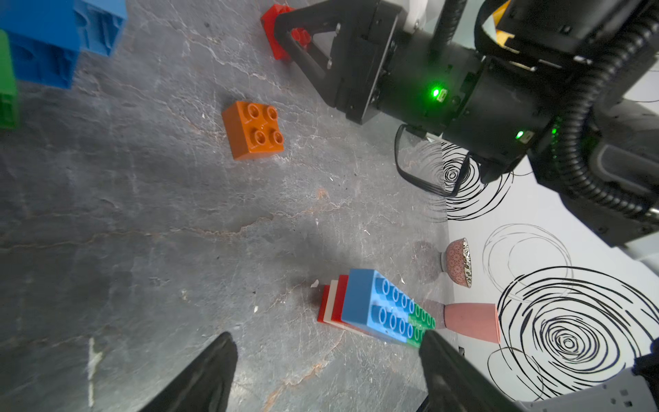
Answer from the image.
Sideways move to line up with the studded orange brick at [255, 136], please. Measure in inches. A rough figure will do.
left 2 inches
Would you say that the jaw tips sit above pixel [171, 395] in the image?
yep
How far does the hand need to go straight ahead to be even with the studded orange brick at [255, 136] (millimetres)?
92 millimetres
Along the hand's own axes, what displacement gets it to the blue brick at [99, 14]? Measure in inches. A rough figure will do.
left 4 inches, up 4 inches and forward 2 inches
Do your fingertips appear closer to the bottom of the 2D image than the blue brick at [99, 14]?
yep
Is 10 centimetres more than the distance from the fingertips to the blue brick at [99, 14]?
nope
